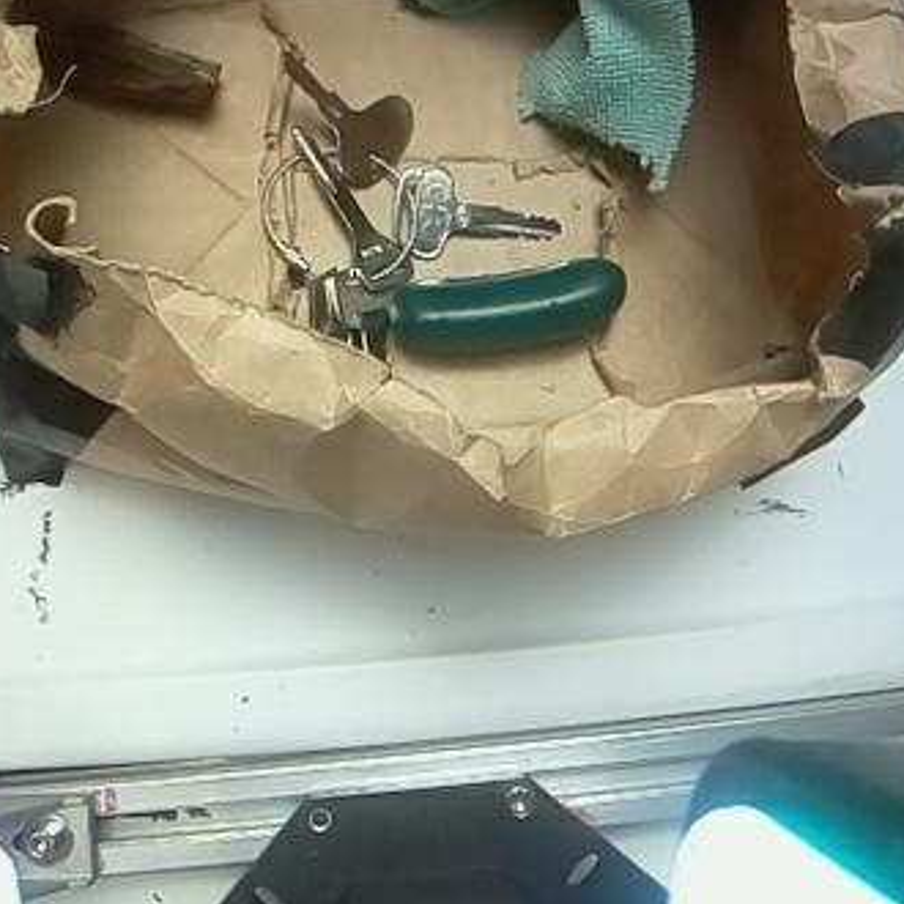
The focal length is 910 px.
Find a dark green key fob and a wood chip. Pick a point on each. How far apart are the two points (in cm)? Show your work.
Dark green key fob: pixel (505, 308), depth ≈ 28.0 cm
Wood chip: pixel (130, 72), depth ≈ 28.6 cm
Gap across the image ≈ 14.2 cm
Depth gap = 28.6 − 28.0 = 0.6 cm
Total distance = √(gap across the image² + depth gap²) = √(14.2² + 0.6²) = 14.2 cm
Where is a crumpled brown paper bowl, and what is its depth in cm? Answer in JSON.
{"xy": [308, 425], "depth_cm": 18.3}
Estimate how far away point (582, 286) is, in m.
0.277
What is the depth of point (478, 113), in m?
0.305
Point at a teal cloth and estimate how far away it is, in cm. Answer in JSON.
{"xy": [636, 17], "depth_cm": 25.1}
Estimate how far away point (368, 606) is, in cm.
29.3
